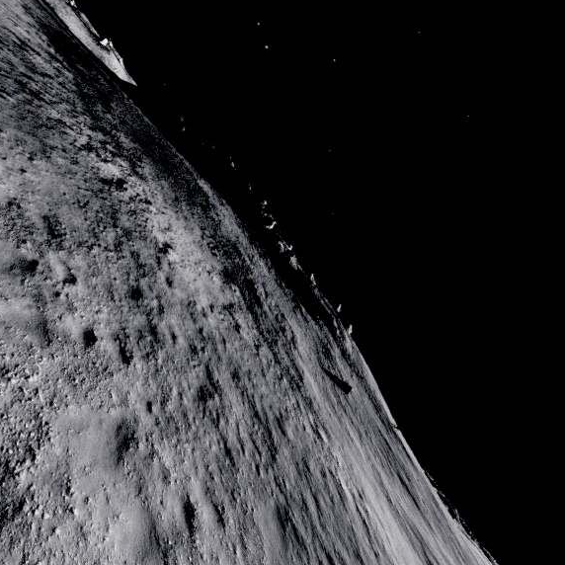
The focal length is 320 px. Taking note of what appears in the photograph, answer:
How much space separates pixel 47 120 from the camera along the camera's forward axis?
14.2 meters

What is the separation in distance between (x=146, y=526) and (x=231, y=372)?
8.76m

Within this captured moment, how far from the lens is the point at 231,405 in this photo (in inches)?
454

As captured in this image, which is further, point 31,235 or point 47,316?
point 31,235

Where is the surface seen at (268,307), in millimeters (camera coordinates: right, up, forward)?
(-1575, -2622, 33525)

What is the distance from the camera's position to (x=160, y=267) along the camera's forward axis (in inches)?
585

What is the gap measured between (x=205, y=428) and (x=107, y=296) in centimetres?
460

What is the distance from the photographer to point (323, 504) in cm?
1305

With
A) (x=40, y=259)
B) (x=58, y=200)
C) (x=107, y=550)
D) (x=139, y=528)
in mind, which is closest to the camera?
(x=107, y=550)

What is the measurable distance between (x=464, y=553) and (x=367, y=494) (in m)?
45.2

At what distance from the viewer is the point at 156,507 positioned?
5570 millimetres

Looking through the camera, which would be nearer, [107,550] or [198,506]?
[107,550]

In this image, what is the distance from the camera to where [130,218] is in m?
15.6

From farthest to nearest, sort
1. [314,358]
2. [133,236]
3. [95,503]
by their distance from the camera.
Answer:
[314,358] → [133,236] → [95,503]

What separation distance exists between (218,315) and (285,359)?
10590 millimetres

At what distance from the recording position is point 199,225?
30.1m

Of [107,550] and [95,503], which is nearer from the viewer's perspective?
[107,550]

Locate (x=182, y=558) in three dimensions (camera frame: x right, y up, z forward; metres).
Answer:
(-1.66, -4.55, 5.35)

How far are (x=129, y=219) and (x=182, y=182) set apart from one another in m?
22.8

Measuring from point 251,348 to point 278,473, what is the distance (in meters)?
8.88

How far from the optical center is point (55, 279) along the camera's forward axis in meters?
7.31

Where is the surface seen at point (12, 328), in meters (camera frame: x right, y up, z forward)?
(-4.56, -0.77, 5.31)

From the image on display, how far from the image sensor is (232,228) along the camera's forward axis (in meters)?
44.8
